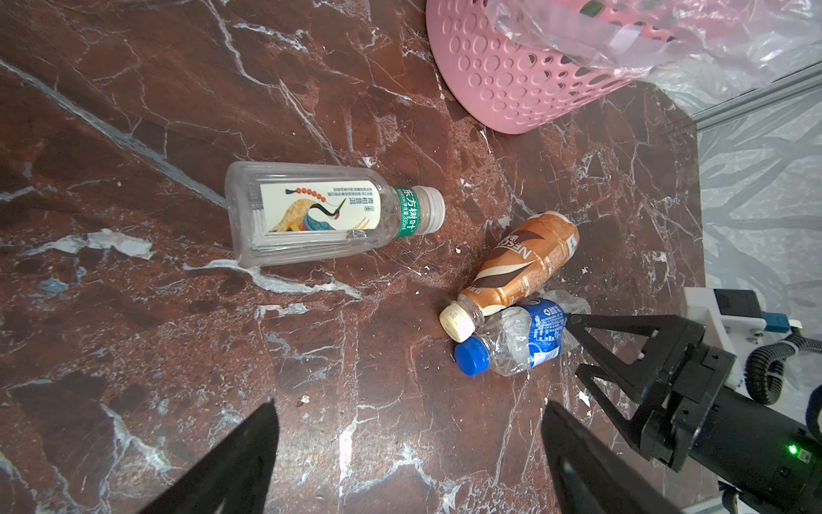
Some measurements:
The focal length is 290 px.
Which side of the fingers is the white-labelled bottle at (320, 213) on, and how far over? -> Estimate: 0.054 meters to the left.
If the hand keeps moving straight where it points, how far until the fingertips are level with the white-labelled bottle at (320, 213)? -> 0.111 meters more.
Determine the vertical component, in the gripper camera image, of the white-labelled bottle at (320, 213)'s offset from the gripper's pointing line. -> Offset is 0.029 meters up.
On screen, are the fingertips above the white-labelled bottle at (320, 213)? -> No.
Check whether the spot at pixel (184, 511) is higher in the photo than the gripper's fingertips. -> No.
